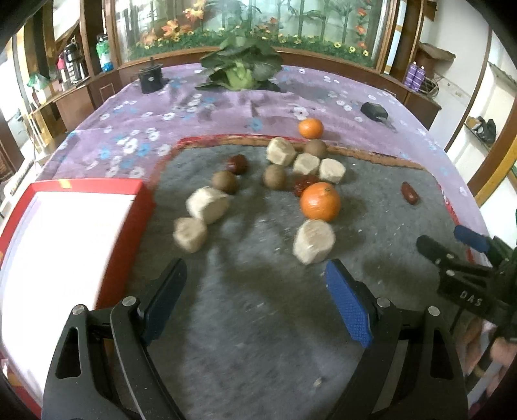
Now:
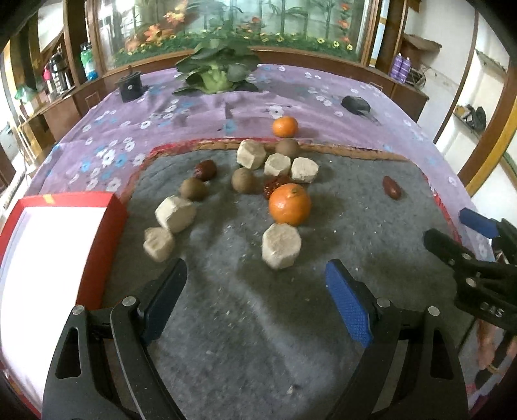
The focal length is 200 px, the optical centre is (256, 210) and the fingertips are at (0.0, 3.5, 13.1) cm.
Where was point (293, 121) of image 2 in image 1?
[319, 123]
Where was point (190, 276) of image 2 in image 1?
[222, 268]
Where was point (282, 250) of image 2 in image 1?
[317, 244]
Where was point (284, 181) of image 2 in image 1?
[314, 180]
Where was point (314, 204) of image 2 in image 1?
[341, 203]
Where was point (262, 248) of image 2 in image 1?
[295, 243]
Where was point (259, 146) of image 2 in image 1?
[290, 145]
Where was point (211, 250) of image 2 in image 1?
[243, 243]
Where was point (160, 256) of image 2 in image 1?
[192, 246]
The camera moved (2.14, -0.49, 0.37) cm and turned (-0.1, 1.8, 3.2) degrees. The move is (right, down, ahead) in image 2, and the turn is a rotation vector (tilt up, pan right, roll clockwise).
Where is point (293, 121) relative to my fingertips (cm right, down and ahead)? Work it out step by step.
Same point in image 1: (319, 123)
Lens distortion: too large to triangulate
Depth by eye ~ 23.1 cm
Right of the camera ~ 4.8 cm
Down from the camera ~ -11.3 cm
Offset = (right, down, depth) - fingertips = (4.8, -11.3, 23.1) - (0.0, 3.5, 13.1) = (4.8, -14.8, 10.0) cm
Would the fingertips close on that exact spot? no
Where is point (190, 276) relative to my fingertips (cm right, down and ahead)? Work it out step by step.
Same point in image 1: (222, 268)
Lens distortion: too large to triangulate
Depth by eye ~ 13.4 cm
Right of the camera ~ -4.8 cm
Down from the camera ~ 4.8 cm
Offset = (right, down, depth) - fingertips = (-4.8, 4.8, 13.4) - (0.0, 3.5, 13.1) = (-4.8, 1.3, 0.3) cm
Would the fingertips close on that exact spot? maybe
